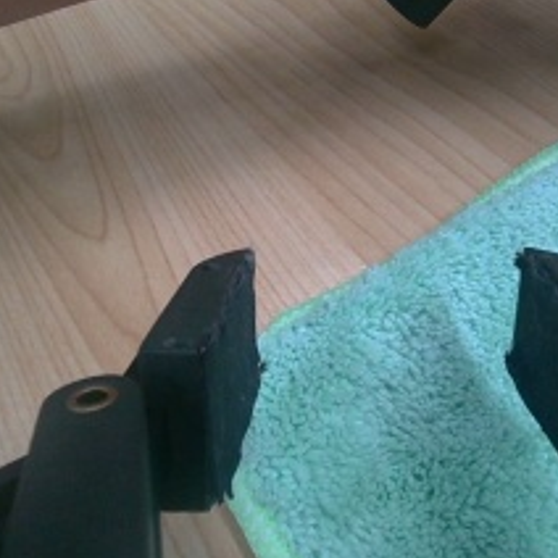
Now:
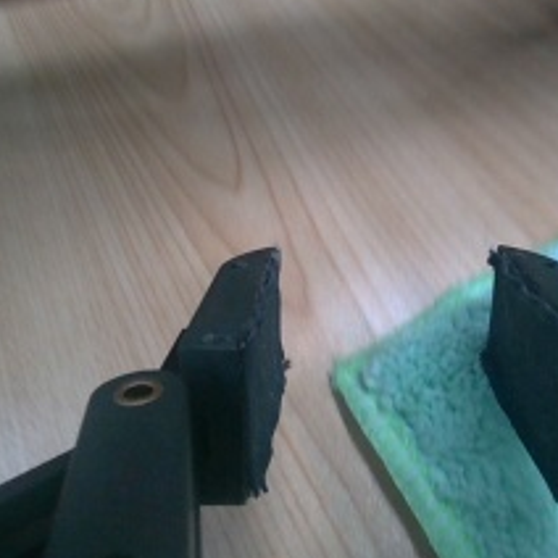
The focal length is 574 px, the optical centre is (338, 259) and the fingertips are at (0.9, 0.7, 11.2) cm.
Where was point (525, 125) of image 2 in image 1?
[363, 157]
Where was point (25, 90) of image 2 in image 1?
out of view
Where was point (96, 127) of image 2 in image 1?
out of view
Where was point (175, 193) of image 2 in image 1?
[45, 249]
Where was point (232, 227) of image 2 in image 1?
[97, 277]
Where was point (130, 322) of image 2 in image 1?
out of view
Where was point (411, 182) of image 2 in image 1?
[260, 220]
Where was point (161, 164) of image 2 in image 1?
[33, 222]
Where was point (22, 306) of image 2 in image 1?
out of view
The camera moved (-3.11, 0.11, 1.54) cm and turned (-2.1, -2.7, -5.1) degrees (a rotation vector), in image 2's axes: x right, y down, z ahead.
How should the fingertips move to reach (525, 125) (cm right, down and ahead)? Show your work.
Match in image 1: (363, 157)
Lens distortion: small
Without the rotation = (363, 157) rotated by (2.1, 2.7, 5.1) degrees = (400, 139)
Parallax in x = 400 - 525 = -125 px
Pixels from centre = 400 - 338 = 62 px
Depth = (focal length * move right - pixels from centre * move ahead) / parallax = (574 * (-3.11) - 62 * 1.54) / (-125) = (-1785.14 - 95.48) / (-125) = -1880.62 / (-125) = 15.0 cm
Right of the camera = (x - centre x) * depth / focal length = (525 - 338) * 15.0 / 574 = 4.9 cm
Down from the camera = (y - centre y) * depth / focal length = (125 - 259) * 15.0 / 574 = -3.5 cm
From the fingertips = (right, down, depth) - fingertips = (4.9, -3.5, 15.0) - (0.9, 0.7, 11.2) = (4.0, -4.2, 3.8) cm
Between the fingers? no
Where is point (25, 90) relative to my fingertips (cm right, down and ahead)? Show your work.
Match in image 1: out of view, so can't triangulate
Depth by eye ~ 16.7 cm
Right of the camera = (x - centre x) * depth / focal length = (25 - 338) * 16.7 / 574 = -9.1 cm
Down from the camera = (y - centre y) * depth / focal length = (90 - 259) * 16.7 / 574 = -4.9 cm
From the fingertips = (right, down, depth) - fingertips = (-9.1, -4.9, 16.7) - (0.9, 0.7, 11.2) = (-10.0, -5.6, 5.5) cm
Between the fingers? no
